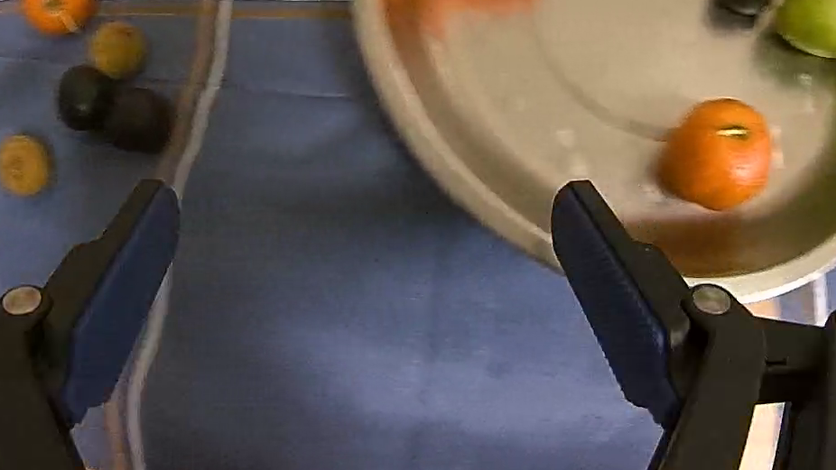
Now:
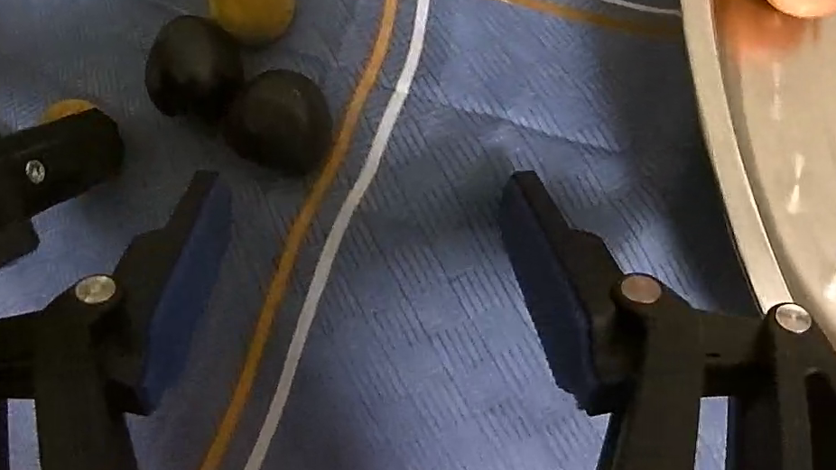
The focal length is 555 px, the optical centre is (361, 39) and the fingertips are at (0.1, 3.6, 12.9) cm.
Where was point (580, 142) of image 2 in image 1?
[331, 96]
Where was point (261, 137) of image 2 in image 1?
[125, 132]
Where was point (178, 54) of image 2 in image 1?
[71, 90]
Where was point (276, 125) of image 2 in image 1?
[133, 122]
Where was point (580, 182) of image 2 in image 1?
[327, 123]
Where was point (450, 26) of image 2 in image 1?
[245, 42]
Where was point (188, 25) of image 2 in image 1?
[76, 73]
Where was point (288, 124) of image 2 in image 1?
[141, 120]
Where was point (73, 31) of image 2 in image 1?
[12, 96]
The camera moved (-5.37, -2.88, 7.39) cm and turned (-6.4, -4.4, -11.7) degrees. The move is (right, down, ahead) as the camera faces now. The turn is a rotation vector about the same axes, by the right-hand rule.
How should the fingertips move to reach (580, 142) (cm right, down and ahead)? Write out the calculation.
Same point in image 1: (331, 96)
Lens distortion: too large to triangulate
Depth ≈ 13.1 cm
Right of the camera ≈ 5.6 cm
Down from the camera ≈ 2.6 cm
From the fingertips = (right, down, depth) - fingertips = (5.6, 2.6, 13.1) - (0.1, 3.6, 12.9) = (5.5, -1.0, 0.2) cm
Between the fingers? no
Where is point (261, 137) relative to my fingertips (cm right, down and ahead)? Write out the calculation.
Same point in image 1: (125, 132)
Lens distortion: large, but it has little effect on this depth
Without the rotation = (125, 132) rotated by (6.4, 4.4, 11.7) degrees = (168, 24)
Shift in y = 24 - 137 = -113 px
Pixels from centre = 24 - 39 = -15 px
Depth = (focal length × move down - pixels from centre × move ahead) / shift = (555 × (-2.88) - (-15) × 7.39) / (-113) = (-1598.4 - (-110.85)) / (-113) = -1487.55 / (-113) = 13.2 cm
Right of the camera = (x - centre x) × depth / focal length = (261 - 361) × 13.2 / 555 = -2.4 cm
Down from the camera = (y - centre y) × depth / focal length = (137 - 39) × 13.2 / 555 = 2.3 cm
From the fingertips = (right, down, depth) - fingertips = (-2.4, 2.3, 13.2) - (0.1, 3.6, 12.9) = (-2.5, -1.3, 0.3) cm
Between the fingers? maybe
